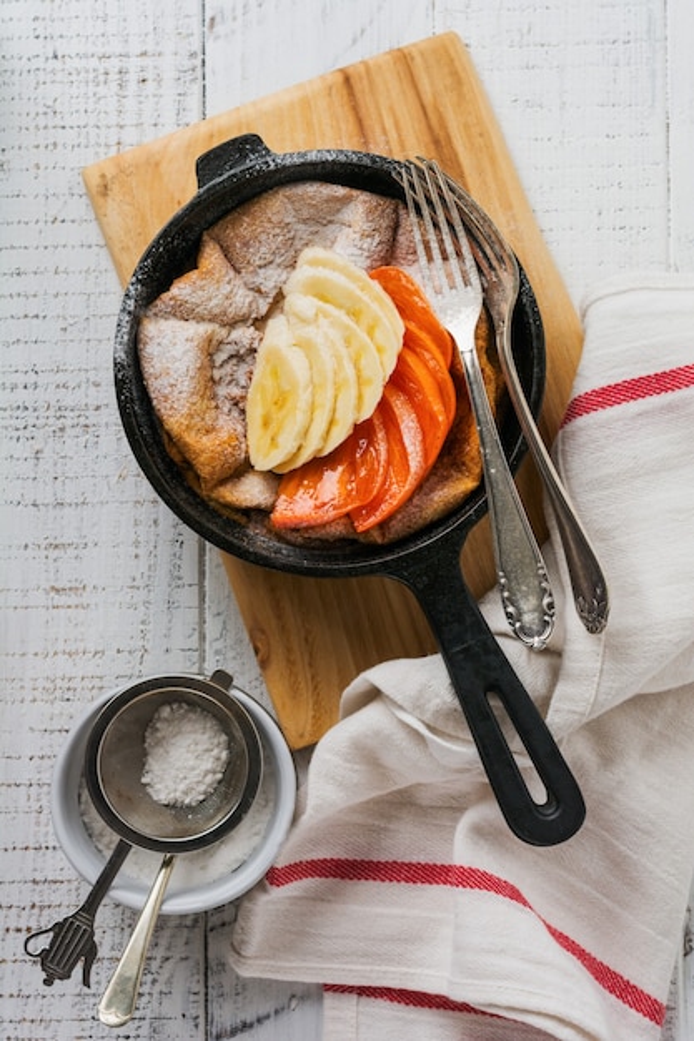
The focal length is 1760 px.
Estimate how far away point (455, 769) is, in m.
0.73
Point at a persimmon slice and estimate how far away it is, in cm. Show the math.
Location: (396, 459)
Edge pixels: (380, 522), (406, 396)
Size in pixels = √((406 - 380)² + (522 - 396)²) = 129 px
True size ≈ 5.1 cm
Distance = focal length × true size / size in pixels = 1760 × 5.1 / 129 = 69.6 cm
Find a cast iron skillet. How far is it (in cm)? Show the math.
Location: (360, 559)
Edge pixels: (200, 160), (565, 838)
Size in pixels = √((565 - 200)² + (838 - 160)²) = 770 px
True size ≈ 30.7 cm
Distance = focal length × true size / size in pixels = 1760 × 30.7 / 770 = 70.2 cm
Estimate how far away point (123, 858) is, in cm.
73.3
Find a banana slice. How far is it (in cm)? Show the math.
Location: (320, 393)
Edge pixels: (307, 461), (317, 325)
Size in pixels = √((317 - 307)² + (461 - 325)²) = 136 px
True size ≈ 5.4 cm
Distance = focal length × true size / size in pixels = 1760 × 5.4 / 136 = 69.9 cm
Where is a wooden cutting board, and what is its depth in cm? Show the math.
Location: (398, 128)
Edge pixels: (318, 737), (358, 64)
Size in pixels = √((358 - 318)² + (737 - 64)²) = 674 px
True size ≈ 29.3 cm
Distance = focal length × true size / size in pixels = 1760 × 29.3 / 674 = 76.5 cm
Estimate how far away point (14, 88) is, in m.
0.80
